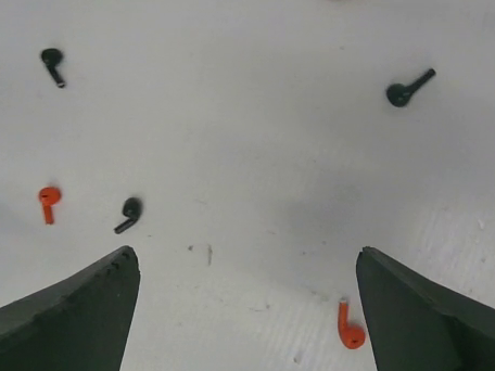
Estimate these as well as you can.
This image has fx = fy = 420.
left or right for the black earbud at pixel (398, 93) right
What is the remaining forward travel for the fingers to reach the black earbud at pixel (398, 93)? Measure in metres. 0.144
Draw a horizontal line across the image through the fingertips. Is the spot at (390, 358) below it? yes
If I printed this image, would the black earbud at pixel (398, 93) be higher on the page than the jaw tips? yes
